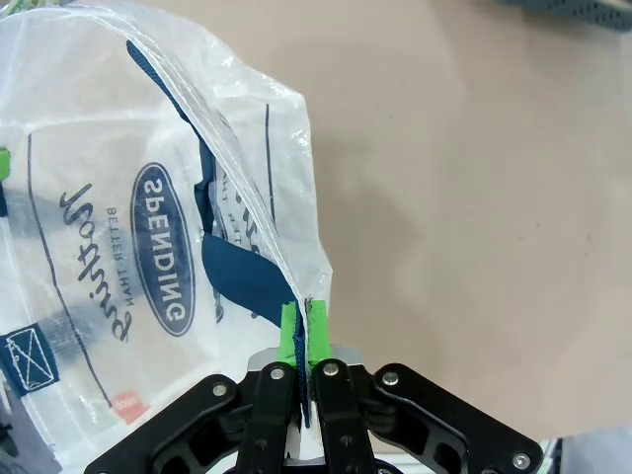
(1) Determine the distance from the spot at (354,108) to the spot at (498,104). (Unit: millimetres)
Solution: Best guess: 155 millimetres.
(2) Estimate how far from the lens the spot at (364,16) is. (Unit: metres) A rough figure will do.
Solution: About 0.32 metres from the camera.
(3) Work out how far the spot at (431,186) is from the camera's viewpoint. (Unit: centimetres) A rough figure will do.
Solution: It's about 34 centimetres away.
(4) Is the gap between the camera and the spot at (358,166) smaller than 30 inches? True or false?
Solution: true
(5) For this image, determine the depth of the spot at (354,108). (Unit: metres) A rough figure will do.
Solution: Around 0.34 metres.
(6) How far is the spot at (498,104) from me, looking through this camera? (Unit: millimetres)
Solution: Roughly 324 millimetres from the viewpoint.
